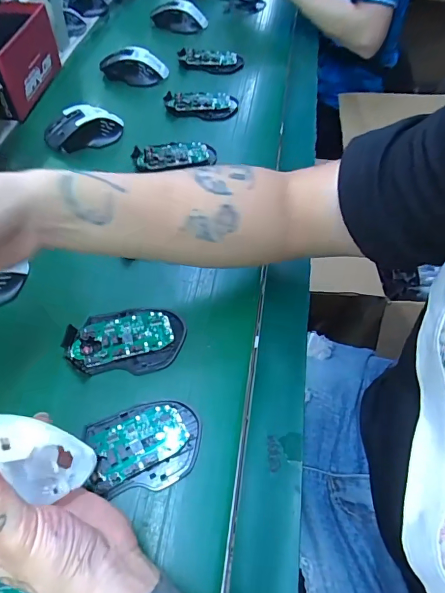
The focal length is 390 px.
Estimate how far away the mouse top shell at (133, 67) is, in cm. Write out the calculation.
Endpoints: (101, 60), (167, 77)
Real span ~ 11.7 cm
Apparent span = sqrt((167 - 101)**2 + (77 - 60)**2) = 68 px
Depth = focal length * real span / apparent span = 390 * 11.7 / 68 = 67.1 cm
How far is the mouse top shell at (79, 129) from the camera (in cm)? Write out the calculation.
Endpoints: (44, 136), (123, 122)
Real span ~ 11.7 cm
Apparent span = sqrt((123 - 44)**2 + (136 - 122)**2) = 80 px
Depth = focal length * real span / apparent span = 390 * 11.7 / 80 = 57.0 cm
